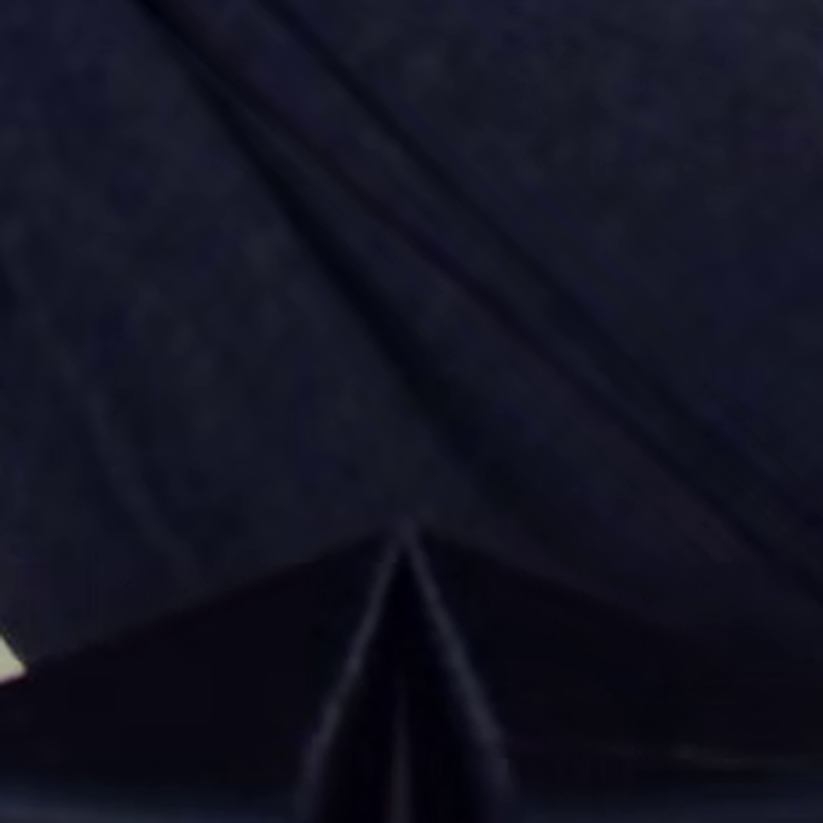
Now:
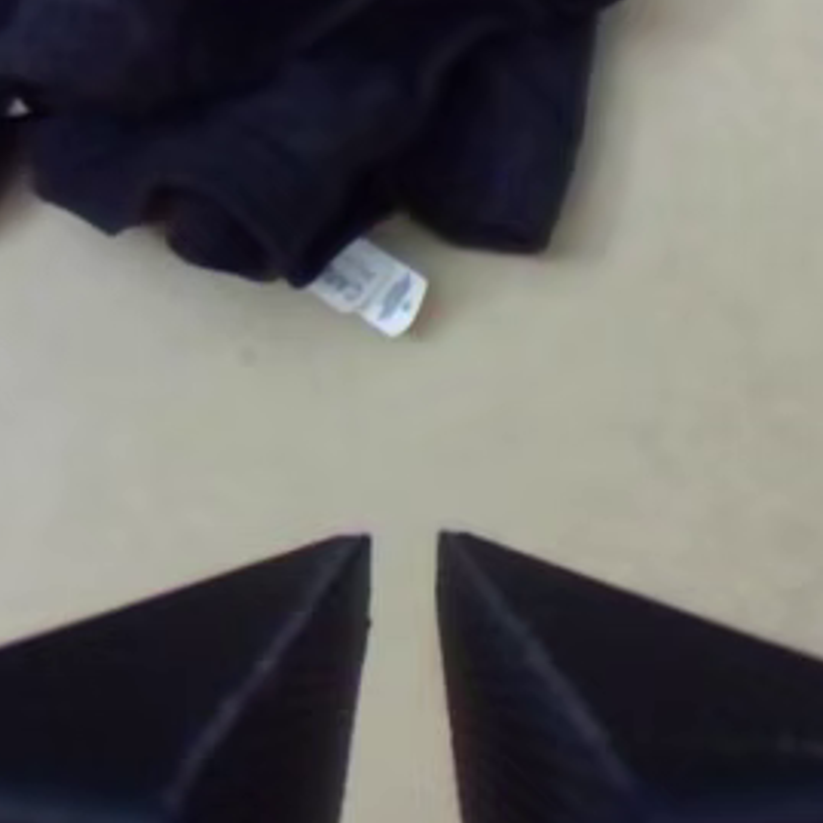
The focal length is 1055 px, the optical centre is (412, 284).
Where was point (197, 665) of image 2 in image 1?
on the gripper
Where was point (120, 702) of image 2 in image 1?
on the gripper
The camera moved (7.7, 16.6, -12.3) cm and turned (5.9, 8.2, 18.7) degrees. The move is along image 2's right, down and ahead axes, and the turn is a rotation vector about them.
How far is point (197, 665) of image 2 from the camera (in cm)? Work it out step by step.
Same point in image 1: it moves with the camera, so can't triangulate
Estimated depth ≈ 6.0 cm
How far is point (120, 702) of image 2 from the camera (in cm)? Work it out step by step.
Same point in image 1: it moves with the camera, so can't triangulate
Estimated depth ≈ 5.3 cm
